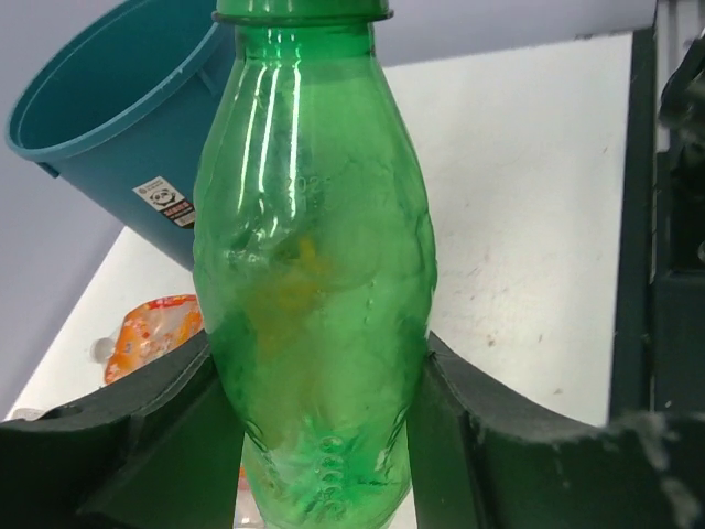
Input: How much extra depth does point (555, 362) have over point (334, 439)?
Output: 30.6 cm
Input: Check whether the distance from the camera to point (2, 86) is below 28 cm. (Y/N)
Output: N
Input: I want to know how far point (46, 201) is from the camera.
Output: 66.0 cm
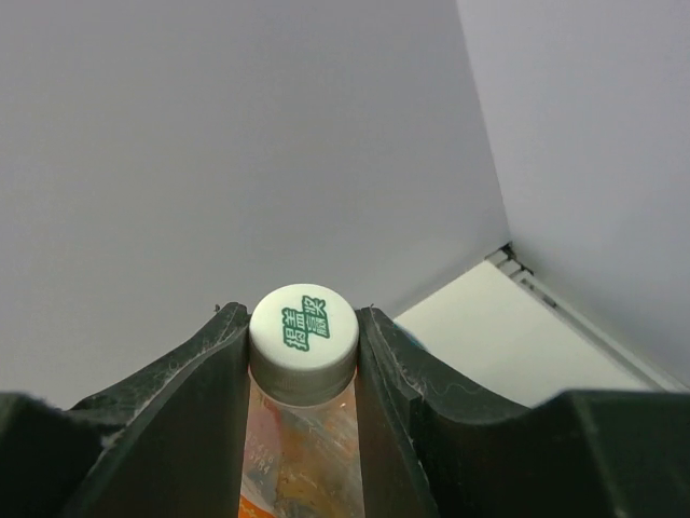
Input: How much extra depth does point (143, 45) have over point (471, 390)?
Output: 32.2 cm
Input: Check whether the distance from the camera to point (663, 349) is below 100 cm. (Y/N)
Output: Y
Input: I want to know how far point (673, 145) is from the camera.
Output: 37.2 cm
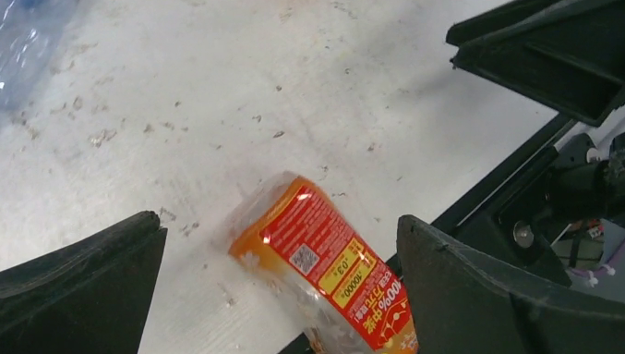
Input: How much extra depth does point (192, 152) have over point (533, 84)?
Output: 11.0 cm
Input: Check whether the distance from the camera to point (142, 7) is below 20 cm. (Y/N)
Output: N
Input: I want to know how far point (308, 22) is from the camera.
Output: 39.8 cm
